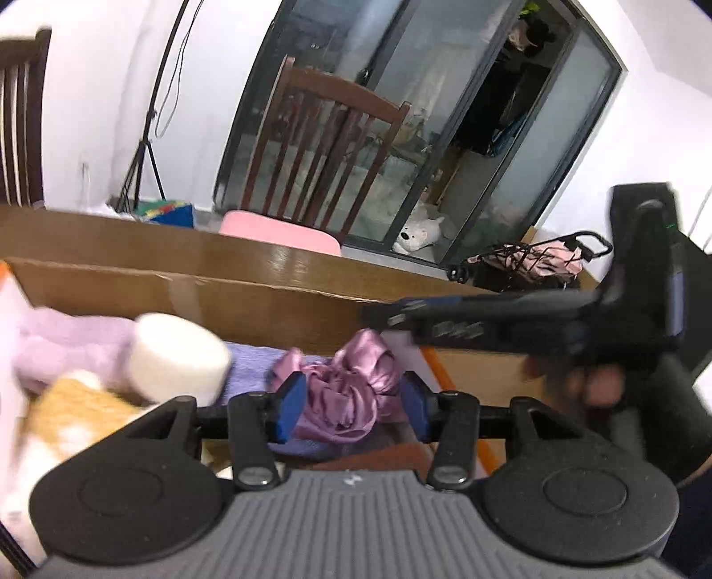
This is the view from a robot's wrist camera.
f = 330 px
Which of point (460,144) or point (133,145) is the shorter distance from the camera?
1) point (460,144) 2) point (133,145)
2
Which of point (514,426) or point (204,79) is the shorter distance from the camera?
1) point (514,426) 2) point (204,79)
1
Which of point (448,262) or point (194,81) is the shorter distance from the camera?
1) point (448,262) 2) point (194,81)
2
